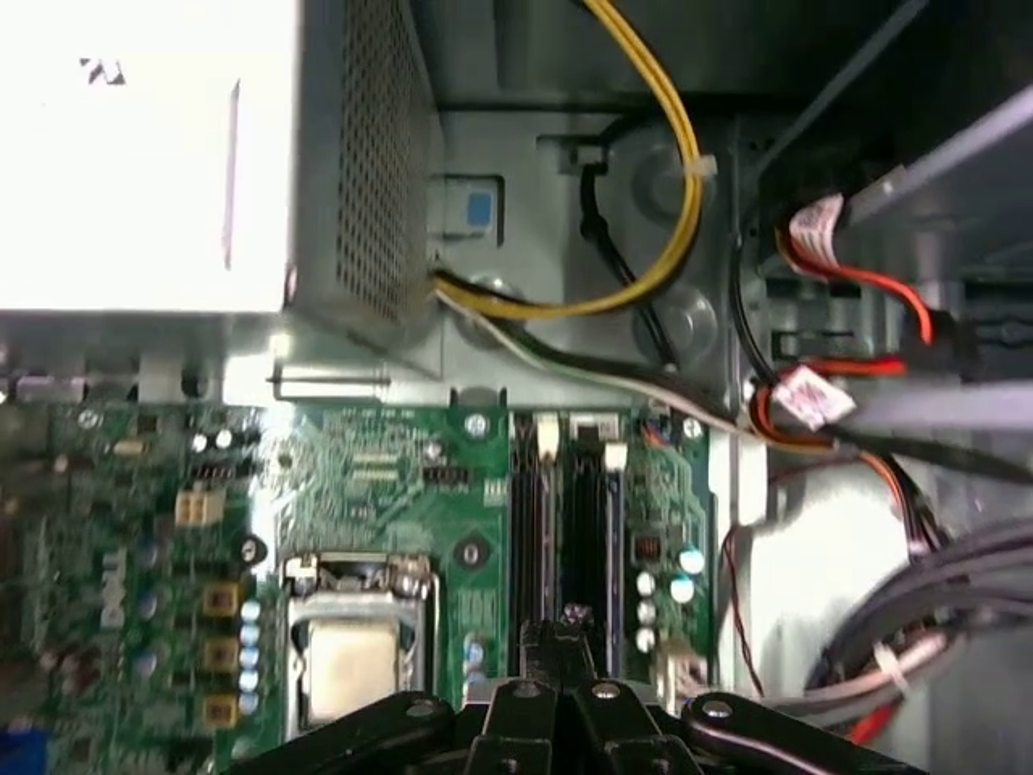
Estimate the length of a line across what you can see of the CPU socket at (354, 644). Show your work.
True size ≈ 4.8 cm
Edges: (287, 646), (434, 643)
Size in the image = √((434 − 287)² + (646 − 643)²) = 147 px
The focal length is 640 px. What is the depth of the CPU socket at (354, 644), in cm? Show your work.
Depth = focal length × true size ÷ size in the image = 640 × 4.8 ÷ 147 = 20.9 cm
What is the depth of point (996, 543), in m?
0.153
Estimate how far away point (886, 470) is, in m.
0.186
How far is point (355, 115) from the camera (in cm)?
10.4
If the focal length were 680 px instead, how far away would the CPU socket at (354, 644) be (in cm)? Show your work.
Depth = focal length × true size ÷ size in the image = 680 × 4.8 ÷ 147 = 22.2 cm
